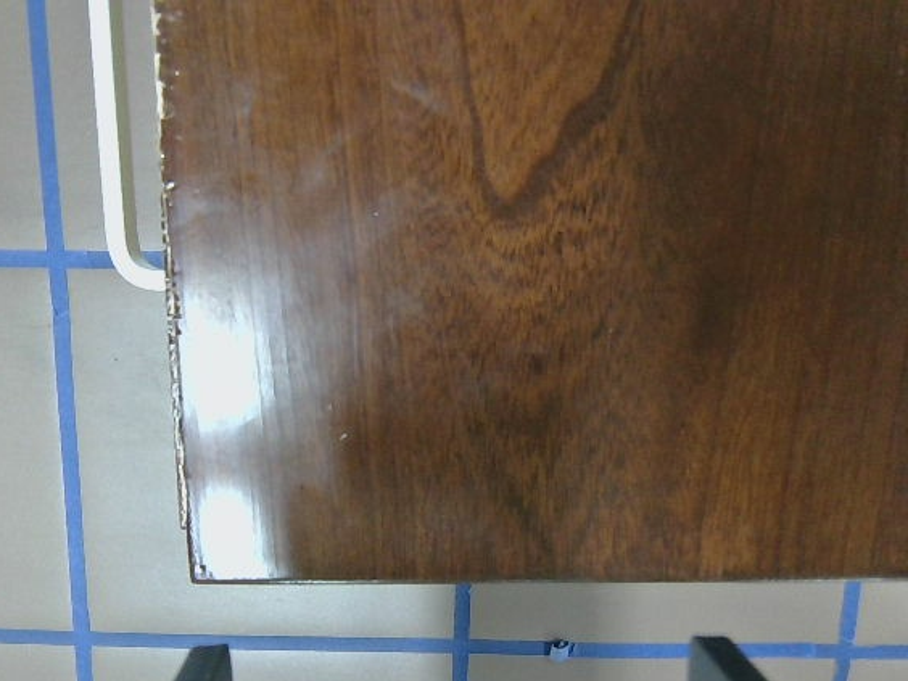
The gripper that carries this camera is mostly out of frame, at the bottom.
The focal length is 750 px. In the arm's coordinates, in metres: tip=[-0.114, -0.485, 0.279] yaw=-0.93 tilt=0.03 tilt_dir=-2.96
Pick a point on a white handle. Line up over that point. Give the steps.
White handle: pixel (132, 266)
Where the gripper would land: (441, 537)
Offset right in the image ≈ -0.110 m
Offset up in the image ≈ 0.088 m
Image right, in the arm's axes = (cos(yaw), sin(yaw)) = (cos(-0.93), sin(-0.93)) = (0.598, -0.802)
Image up, in the arm's axes = (-sin(yaw), cos(yaw)) = (0.802, 0.598)
Move = offset right * image right + offset up * image up = -0.110 * (0.598, -0.802) + 0.088 * (0.802, 0.598) = (0.005, 0.141) m
Goal = tip + move = (-0.114, -0.485) + (0.005, 0.141) = (-0.109, -0.344) m
Length of the move = sqrt(0.005^2 + 0.141^2) = 0.141 m
Already lined up (within 0.02 m)? 0.141 >= 0.02, so no
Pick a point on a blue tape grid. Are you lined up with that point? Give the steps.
Blue tape grid: pixel (55, 258)
Where the gripper would land: (441, 537)
Offset right in the image ≈ -0.213 m
Offset up in the image ≈ 0.098 m
Image right, in the arm's axes = (cos(yaw), sin(yaw)) = (cos(-0.93), sin(-0.93)) = (0.598, -0.802)
Image up, in the arm's axes = (-sin(yaw), cos(yaw)) = (0.802, 0.598)
Move = offset right * image right + offset up * image up = -0.213 * (0.598, -0.802) + 0.098 * (0.802, 0.598) = (-0.049, 0.229) m
Goal = tip + move = (-0.114, -0.485) + (-0.049, 0.229) = (-0.163, -0.256) m
Length of the move = sqrt((-0.049)^2 + 0.229^2) = 0.234 m
Lined up (within 0.02 m)? 0.234 >= 0.02, so no
